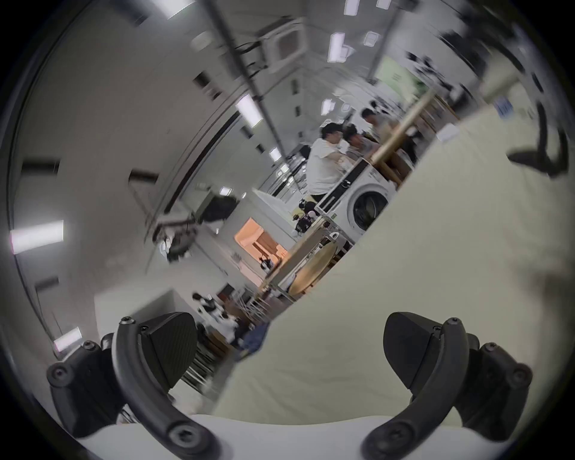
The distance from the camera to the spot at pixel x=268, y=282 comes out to 1.49 m.
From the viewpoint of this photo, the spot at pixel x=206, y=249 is 5.90 m away.
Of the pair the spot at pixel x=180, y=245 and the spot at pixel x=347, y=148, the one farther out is the spot at pixel x=180, y=245.
